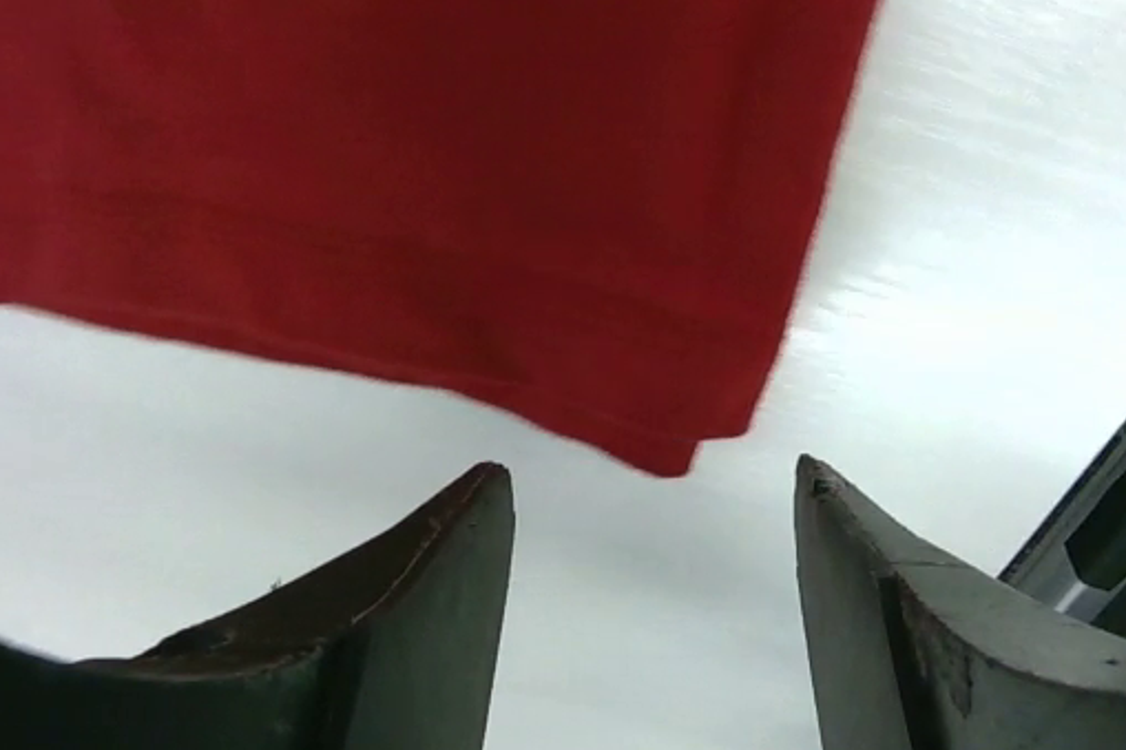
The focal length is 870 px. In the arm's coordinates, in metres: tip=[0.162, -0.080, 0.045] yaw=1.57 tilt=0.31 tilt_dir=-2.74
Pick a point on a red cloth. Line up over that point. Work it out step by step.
Red cloth: at (472, 118)
Spot straight below the gripper: (671, 381)
Gap right in the picture ≈ -0.034 m
Gap up in the picture ≈ 0.054 m
Picture right, in the arm's axes = (cos(yaw), sin(yaw)) = (cos(1.57), sin(1.57)) = (0.001, 1.000)
Picture up, in the arm's axes = (-sin(yaw), cos(yaw)) = (-1.000, 0.001)
Move = gap right × picture right + gap up × picture up = -0.034 × (0.001, 1.000) + 0.054 × (-1.000, 0.001) = (-0.054, -0.034) m
New position = tip + move = (0.162, -0.080) + (-0.054, -0.034) = (0.108, -0.114) m
Distance to move = √((-0.054)² + (-0.034)²) = 0.064 m
Lined up to begin with (within 0.02 m)? 0.064 ≥ 0.02, so no
